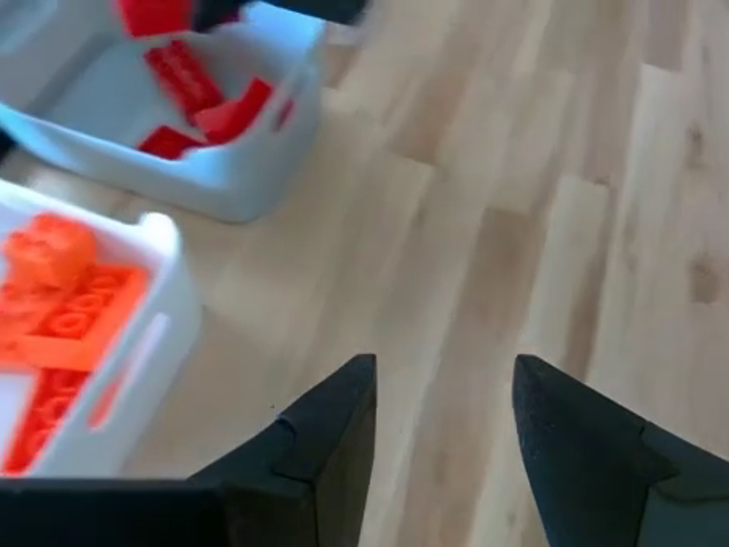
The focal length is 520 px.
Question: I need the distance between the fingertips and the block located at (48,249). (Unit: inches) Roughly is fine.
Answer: 10

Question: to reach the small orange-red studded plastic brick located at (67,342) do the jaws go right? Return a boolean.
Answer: False

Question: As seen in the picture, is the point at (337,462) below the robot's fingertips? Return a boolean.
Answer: True

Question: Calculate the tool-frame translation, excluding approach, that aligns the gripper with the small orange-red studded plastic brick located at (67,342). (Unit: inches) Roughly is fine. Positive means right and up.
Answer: (-7, -2)

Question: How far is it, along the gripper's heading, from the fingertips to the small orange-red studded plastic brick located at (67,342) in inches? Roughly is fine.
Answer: 5

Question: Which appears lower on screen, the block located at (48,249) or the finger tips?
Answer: The finger tips

